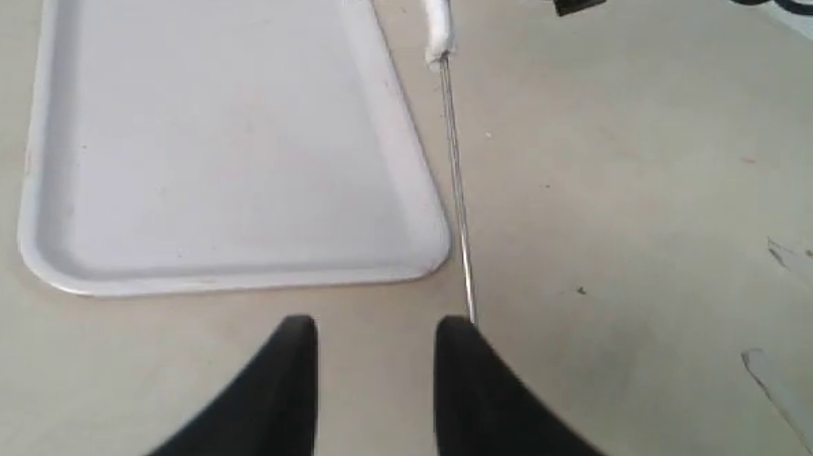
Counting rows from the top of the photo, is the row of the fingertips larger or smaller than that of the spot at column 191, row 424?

smaller

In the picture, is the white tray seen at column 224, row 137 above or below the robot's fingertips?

above

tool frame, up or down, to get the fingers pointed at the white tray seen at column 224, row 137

down

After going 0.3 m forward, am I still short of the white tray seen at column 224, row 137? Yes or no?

no

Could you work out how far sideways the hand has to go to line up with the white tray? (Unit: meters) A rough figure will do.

left: 0.08 m

